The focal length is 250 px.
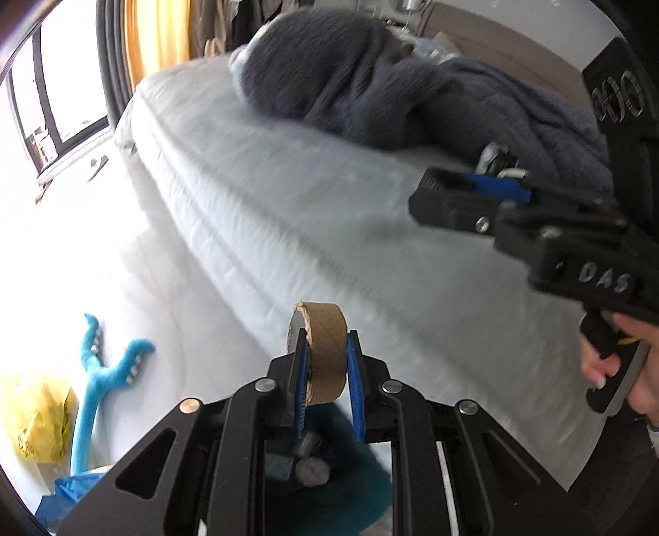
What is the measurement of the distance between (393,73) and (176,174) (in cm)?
33.4

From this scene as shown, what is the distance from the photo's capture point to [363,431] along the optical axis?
0.216 feet

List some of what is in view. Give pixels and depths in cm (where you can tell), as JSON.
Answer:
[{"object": "teal bin", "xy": [350, 486], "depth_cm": 35.8}, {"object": "brown cardboard ring", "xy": [325, 329]}]

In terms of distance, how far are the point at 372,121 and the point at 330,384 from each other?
0.787 ft

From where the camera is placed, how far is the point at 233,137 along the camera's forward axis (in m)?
0.25

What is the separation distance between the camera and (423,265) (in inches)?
6.82

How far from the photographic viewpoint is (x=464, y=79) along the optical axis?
1.091 feet

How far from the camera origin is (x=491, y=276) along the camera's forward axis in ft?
0.56

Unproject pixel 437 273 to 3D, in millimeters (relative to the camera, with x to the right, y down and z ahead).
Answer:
(78, 0, 170)

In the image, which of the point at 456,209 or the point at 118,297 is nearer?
the point at 456,209

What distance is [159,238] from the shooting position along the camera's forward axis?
0.69 meters

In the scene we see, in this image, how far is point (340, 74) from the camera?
0.707 feet

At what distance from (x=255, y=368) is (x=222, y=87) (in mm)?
587

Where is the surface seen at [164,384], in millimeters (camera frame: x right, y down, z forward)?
(-387, 264, 464)

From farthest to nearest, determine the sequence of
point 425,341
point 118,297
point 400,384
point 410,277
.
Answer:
point 118,297 → point 410,277 → point 425,341 → point 400,384

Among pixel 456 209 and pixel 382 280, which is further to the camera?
pixel 382 280

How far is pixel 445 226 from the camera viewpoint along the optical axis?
0.340 ft

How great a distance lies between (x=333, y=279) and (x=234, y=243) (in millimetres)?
118
